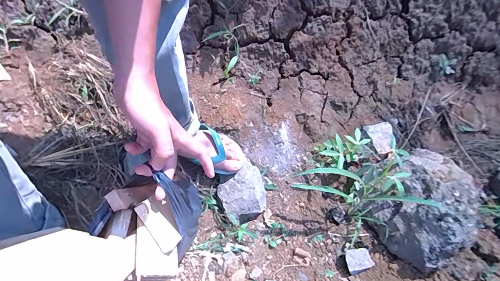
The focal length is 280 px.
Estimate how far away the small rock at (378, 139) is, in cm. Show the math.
Edge pixels: (379, 123), (379, 154)
Physical span: about 9.7 cm
Span in the image = 154 - 123 = 31 px
Distance = focal length * physical span / span in the image = 280 * 9.7 / 31 = 87.6 cm
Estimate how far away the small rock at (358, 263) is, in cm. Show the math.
Edge pixels: (349, 271), (374, 262)
Physical span: about 6.4 cm
Span in the image = sqrt((374 - 349)^2 + (271 - 262)^2) = 27 px
Distance = focal length * physical span / span in the image = 280 * 6.4 / 27 = 66.4 cm
